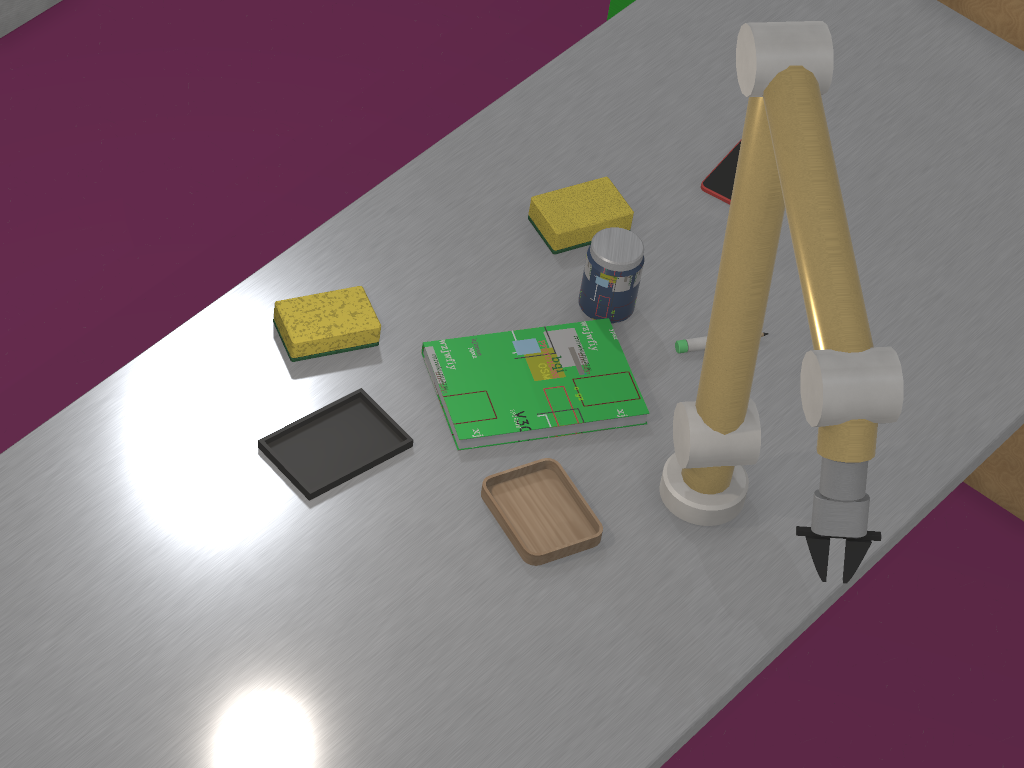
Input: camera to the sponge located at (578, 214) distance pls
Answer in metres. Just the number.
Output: 4.08
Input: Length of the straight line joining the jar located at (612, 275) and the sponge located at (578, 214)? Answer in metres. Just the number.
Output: 0.16
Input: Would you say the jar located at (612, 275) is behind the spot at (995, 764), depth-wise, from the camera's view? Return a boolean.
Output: false
